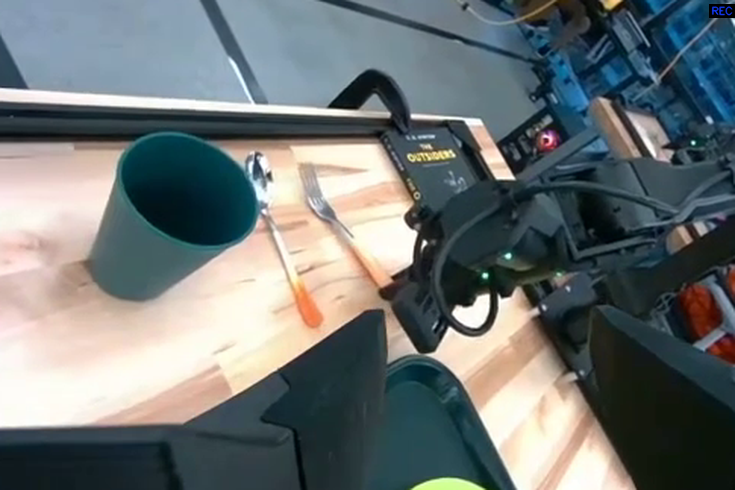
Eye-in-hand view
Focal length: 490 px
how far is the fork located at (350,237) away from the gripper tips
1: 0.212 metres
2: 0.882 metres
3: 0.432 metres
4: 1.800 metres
3: 0.432 metres
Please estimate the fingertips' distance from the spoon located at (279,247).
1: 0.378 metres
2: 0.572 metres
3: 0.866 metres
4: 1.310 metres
1: 0.378 metres
